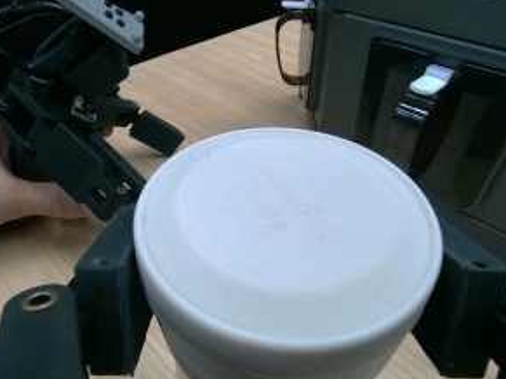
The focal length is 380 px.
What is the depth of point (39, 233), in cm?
23.0
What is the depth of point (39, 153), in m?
0.180
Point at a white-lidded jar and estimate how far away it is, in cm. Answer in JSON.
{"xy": [287, 256], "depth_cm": 6.5}
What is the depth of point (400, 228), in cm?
7.1
